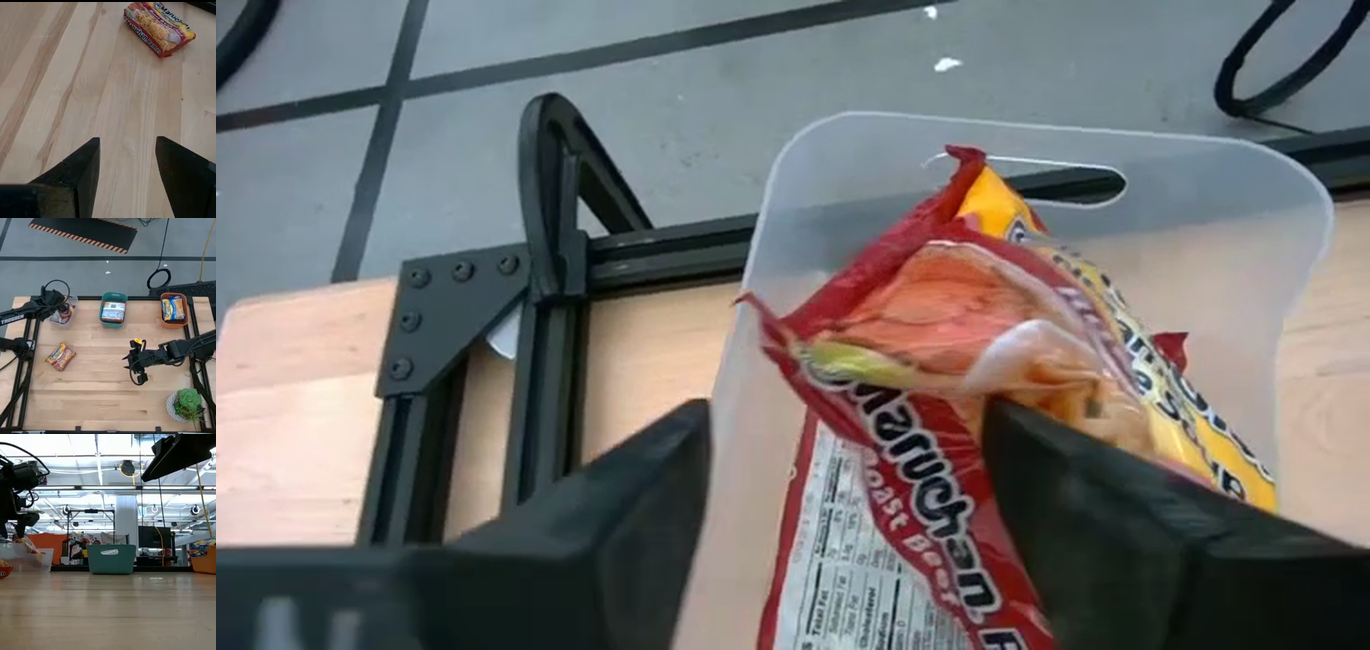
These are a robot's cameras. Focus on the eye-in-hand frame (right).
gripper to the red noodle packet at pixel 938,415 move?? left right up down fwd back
right: 1.7 centimetres, up: 0.2 centimetres, forward: 0.2 centimetres

